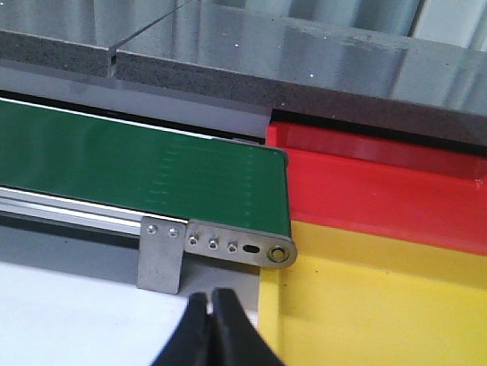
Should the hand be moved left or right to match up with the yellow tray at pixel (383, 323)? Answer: Should be right.
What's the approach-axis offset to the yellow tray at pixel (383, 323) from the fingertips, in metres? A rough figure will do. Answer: It's 0.20 m.
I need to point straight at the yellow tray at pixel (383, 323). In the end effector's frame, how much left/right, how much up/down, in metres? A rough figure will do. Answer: The gripper should go 0.13 m right and 0.14 m down.
